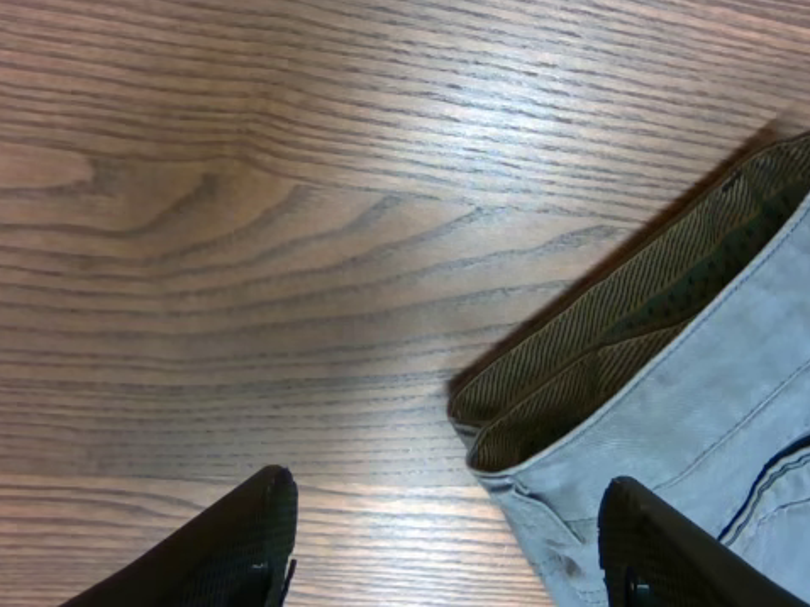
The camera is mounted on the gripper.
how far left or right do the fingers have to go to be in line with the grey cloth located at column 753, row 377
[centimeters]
right by 12.3 centimetres
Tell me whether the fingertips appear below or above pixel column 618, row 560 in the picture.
above
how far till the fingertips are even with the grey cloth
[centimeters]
11.6 centimetres
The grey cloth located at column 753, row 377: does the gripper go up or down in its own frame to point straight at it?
down
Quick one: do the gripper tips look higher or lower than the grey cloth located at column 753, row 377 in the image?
lower
